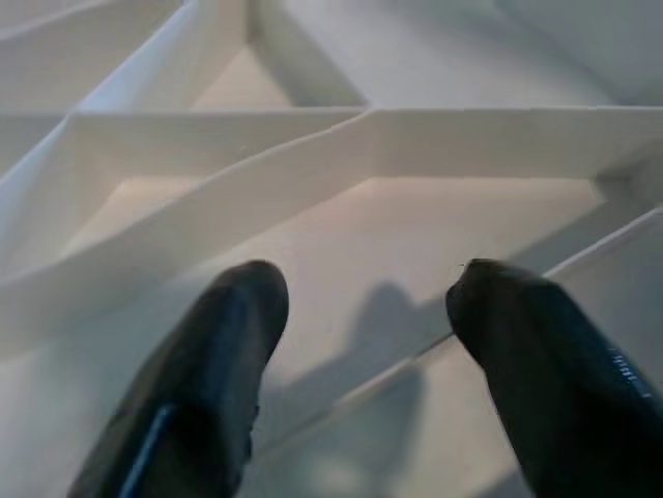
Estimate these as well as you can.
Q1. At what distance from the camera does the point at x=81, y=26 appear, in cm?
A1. 15.0

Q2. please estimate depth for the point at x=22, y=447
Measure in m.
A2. 0.105

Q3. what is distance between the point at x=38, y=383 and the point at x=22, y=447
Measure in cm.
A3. 1.5

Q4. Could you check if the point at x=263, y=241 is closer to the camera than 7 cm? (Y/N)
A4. N

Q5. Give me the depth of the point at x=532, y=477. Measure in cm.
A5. 7.0

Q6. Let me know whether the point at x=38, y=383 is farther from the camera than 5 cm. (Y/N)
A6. Y

